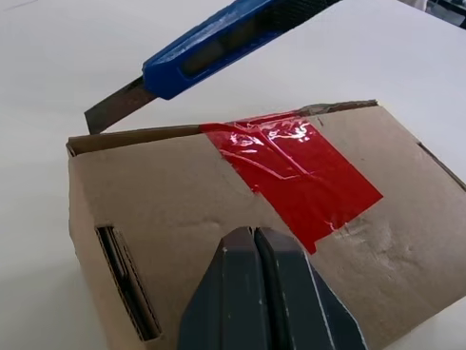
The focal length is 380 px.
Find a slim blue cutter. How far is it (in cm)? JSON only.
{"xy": [233, 37], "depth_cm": 11.5}
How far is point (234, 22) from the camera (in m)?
0.11
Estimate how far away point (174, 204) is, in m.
0.11
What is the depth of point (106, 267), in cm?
9.8
